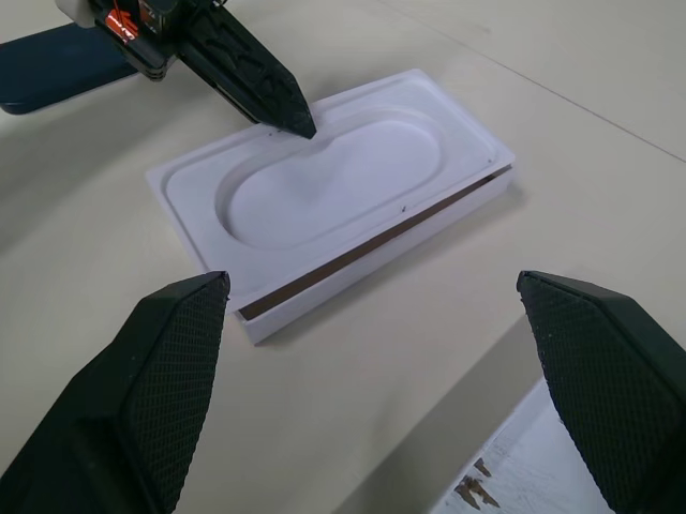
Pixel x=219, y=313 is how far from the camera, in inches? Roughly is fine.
4
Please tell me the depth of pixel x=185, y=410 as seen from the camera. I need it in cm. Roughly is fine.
7
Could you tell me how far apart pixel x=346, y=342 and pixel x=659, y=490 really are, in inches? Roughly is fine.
5
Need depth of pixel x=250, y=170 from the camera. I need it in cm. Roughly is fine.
23
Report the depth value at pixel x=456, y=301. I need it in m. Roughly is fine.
0.20
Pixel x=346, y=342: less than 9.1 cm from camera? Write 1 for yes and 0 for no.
0
